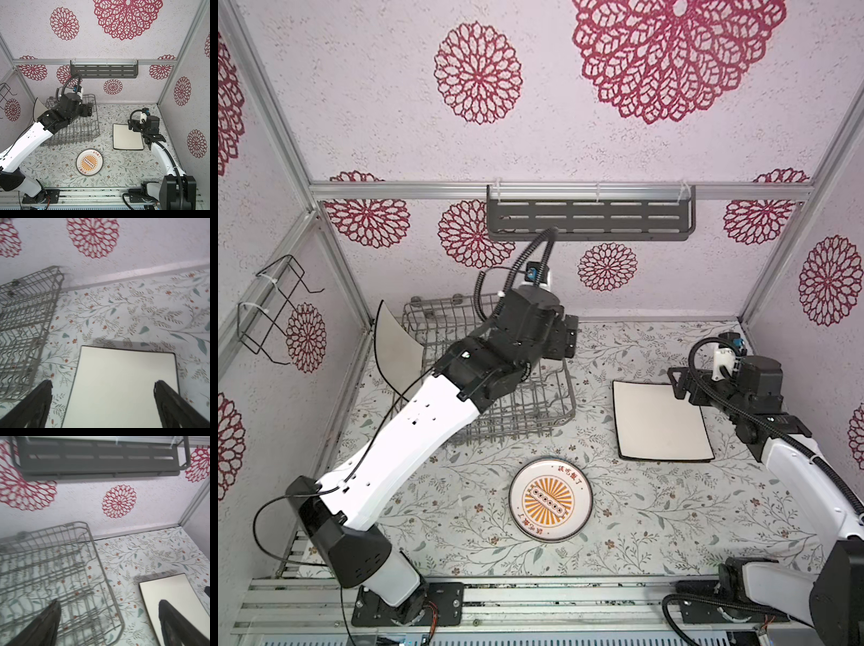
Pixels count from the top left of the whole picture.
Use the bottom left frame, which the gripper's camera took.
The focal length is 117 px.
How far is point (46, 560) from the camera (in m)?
0.52
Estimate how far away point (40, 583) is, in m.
0.46
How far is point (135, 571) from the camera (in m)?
0.54
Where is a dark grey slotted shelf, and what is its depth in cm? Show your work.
Position in the image: (98, 459)
Opposite edges: (11, 458), (190, 458)
Size in pixels = 190 - 11 = 179 px
Actual size ≈ 48.0 cm
Distance from the camera = focal length · actual size / size in pixels = 117 · 48.0 / 179 = 31.4 cm
